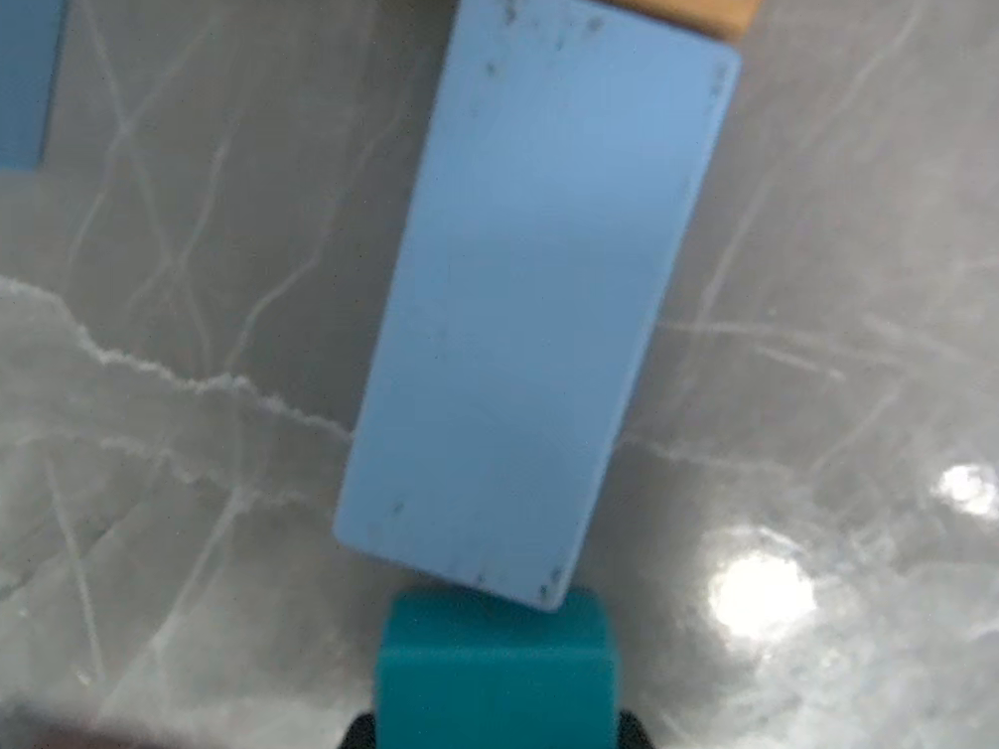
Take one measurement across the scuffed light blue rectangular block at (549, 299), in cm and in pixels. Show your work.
Real size ~ 2.7 cm
Opposite edges: (400, 251), (650, 332)
Apparent size = sqrt((650 - 400)**2 + (332 - 251)**2) = 263 px
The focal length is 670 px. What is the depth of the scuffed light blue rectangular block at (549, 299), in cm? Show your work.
Distance = focal length * real size / apparent size = 670 * 2.7 / 263 = 6.9 cm
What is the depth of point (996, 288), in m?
0.08
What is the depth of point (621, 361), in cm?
7.0
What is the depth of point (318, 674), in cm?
9.9
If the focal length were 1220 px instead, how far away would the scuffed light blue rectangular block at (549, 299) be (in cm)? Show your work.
Distance = focal length * real size / apparent size = 1220 * 2.7 / 263 = 12.5 cm
